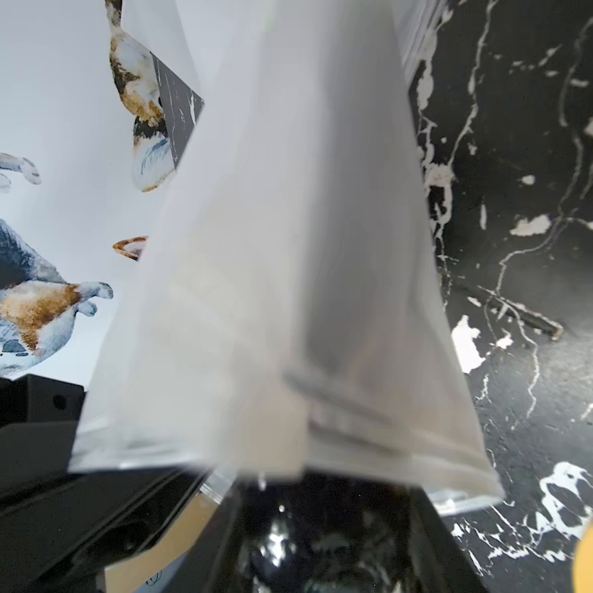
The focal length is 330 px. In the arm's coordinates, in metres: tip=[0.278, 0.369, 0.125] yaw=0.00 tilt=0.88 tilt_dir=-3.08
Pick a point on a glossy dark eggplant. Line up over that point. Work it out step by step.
Glossy dark eggplant: at (317, 538)
Where the gripper would land: (514, 339)
Gap right in the picture ≈ 0.012 m, ignoring height (the point only appears left of the landing spot because of the viewpoint)
Gap up in the picture ≈ 0.012 m, ignoring height (the point only appears below the landing spot because of the viewpoint)
Picture right, in the arm's axes = (cos(yaw), sin(yaw)) = (cos(0.00), sin(0.00)) = (1.000, 0.000)
Picture up, in the arm's axes = (-sin(yaw), cos(yaw)) = (0.000, 1.000)
Move = gap right × picture right + gap up × picture up = 0.012 × (1.000, 0.000) + 0.012 × (0.000, 1.000) = (0.012, 0.012) m
Goal = tip + move = (0.278, 0.369) + (0.012, 0.012) = (0.290, 0.381) m
Length of the move = √(0.012² + 0.012²) = 0.017 m
Lined up before moving (within 0.02 m)? 0.017 < 0.02, so yes
